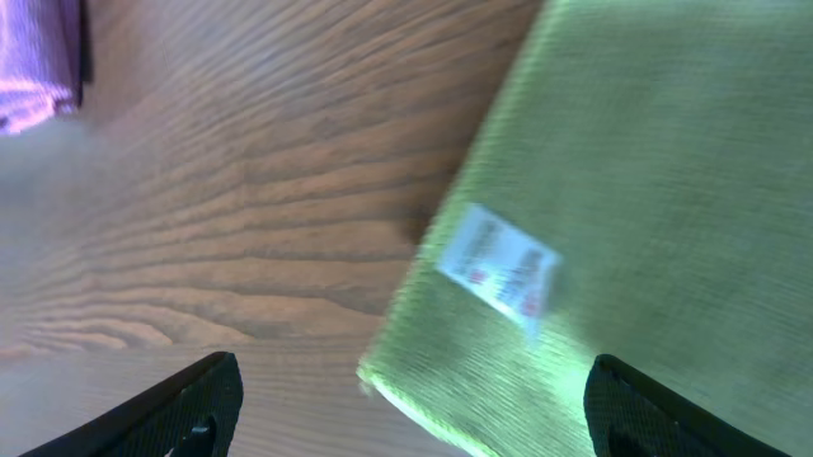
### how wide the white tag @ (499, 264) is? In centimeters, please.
3.1 centimeters

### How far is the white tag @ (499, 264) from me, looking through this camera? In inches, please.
4.6 inches

